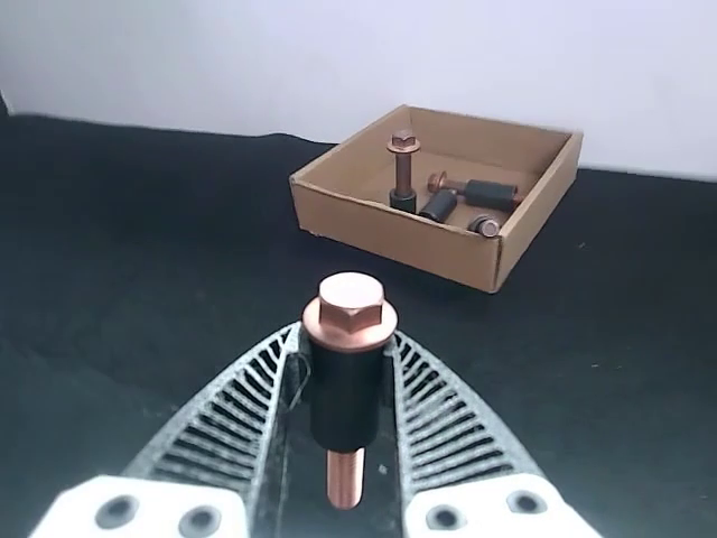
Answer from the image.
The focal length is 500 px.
### How much extra distance from the camera does the sleeve seen at 343,396 have compared with the point at 472,498? A rough figure will do.
About 0.05 m.

### Could you estimate how much farther the point at 366,183 is from the camera than the cardboard box seen at 388,231? A rough figure will do.
About 0.11 m.

### State how much farther from the camera the point at 484,28 is than the point at 632,363. A rough figure will do.
About 0.13 m.

### depth of the point at 278,222
A rough figure will do.
About 0.40 m.

### What's the distance to the point at 504,140 from the camera position? A rough figure will do.
About 0.41 m.

